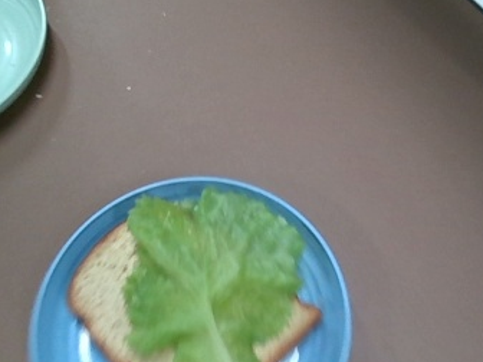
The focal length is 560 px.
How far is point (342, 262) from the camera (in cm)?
38.2
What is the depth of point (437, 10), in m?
0.476
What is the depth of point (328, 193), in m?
0.404
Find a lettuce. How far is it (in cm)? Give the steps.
Position in the image: (212, 286)
Opposite edges: (127, 302), (285, 325)
Span in the image = √((285 − 127)² + (325 − 302)²) = 160 px
Real span ≈ 9.5 cm
Distance = focal length × real span ÷ span in the image = 560 × 9.5 ÷ 160 = 33.2 cm
